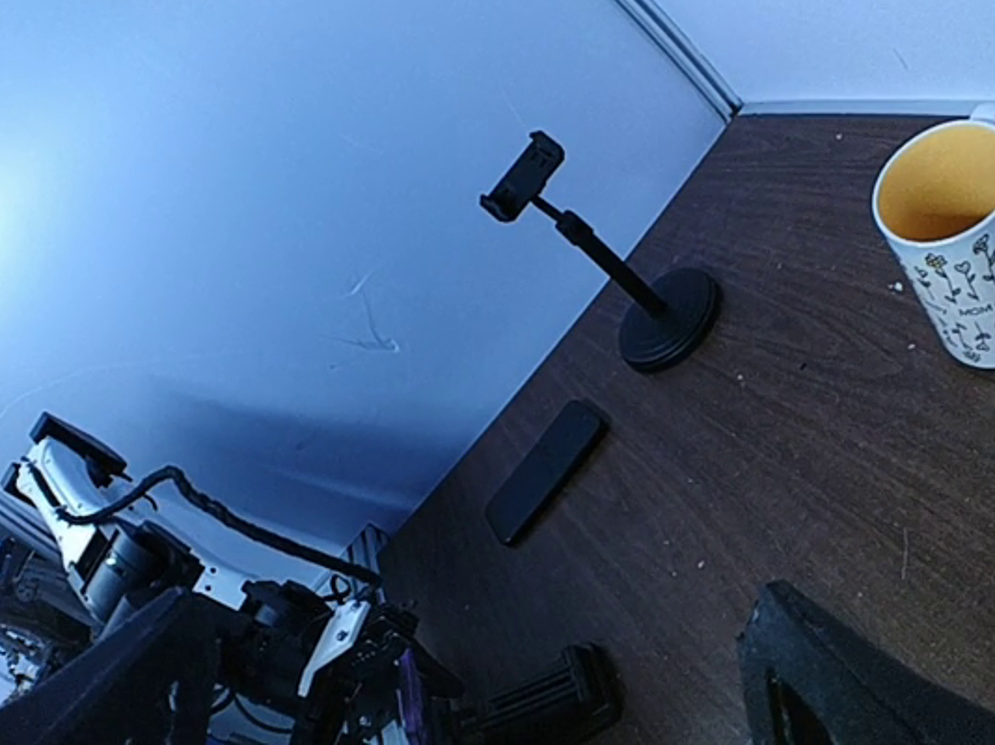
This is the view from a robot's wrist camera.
> How long is the phone at 572,436 please (metres)?
0.150
> Give the depth of the mug relative to the camera. [metres]
0.287
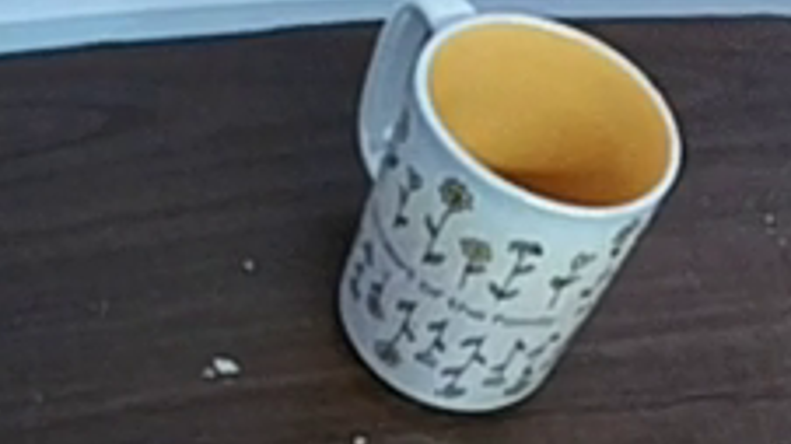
> How long is the mug please (metres)?
0.137
> Give the depth of the mug relative to the camera. [metres]
0.360
